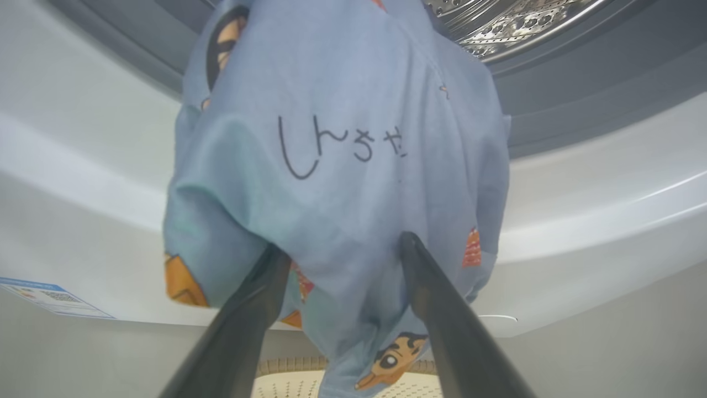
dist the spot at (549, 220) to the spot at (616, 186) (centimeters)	4
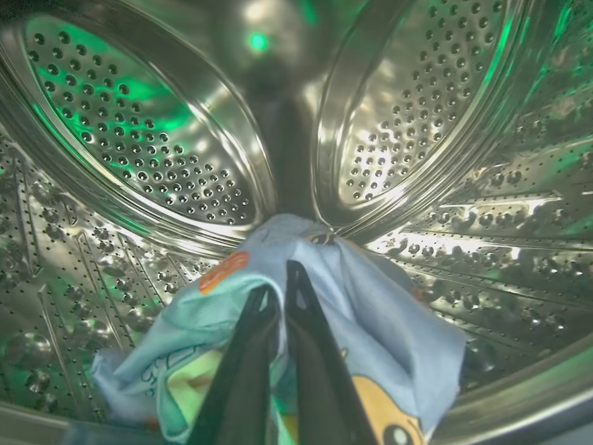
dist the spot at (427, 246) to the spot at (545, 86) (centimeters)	18
